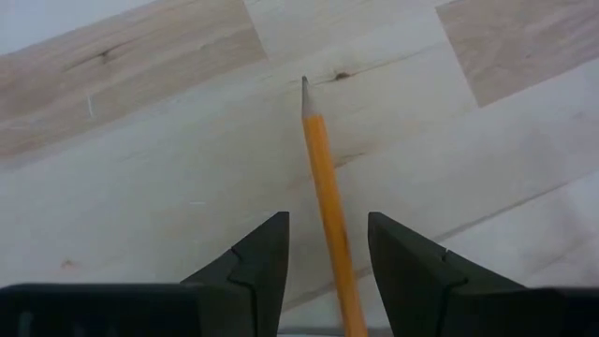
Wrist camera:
Operator: How far does the camera sit from the yellow wooden pencil at <320, 183> in m?
Robot: around 0.118 m
Operator: What depth does the camera see the surface at <91, 99> at in m?
Robot: around 0.116 m
Operator: Depth estimate for the surface at <2, 107>, please. Measure in m.
Robot: around 0.114 m
Operator: From the camera, how far is the surface at <423, 216> in m?
Robot: around 0.121 m
Operator: What's the distance from my viewpoint to the surface at <172, 258> in m?
Robot: around 0.115 m
Operator: So how far away from us is the surface at <259, 165> in this picture in m?
Robot: around 0.118 m
Operator: what is distance of the surface at <39, 154> to the camera
Measure in m.
Robot: around 0.114 m
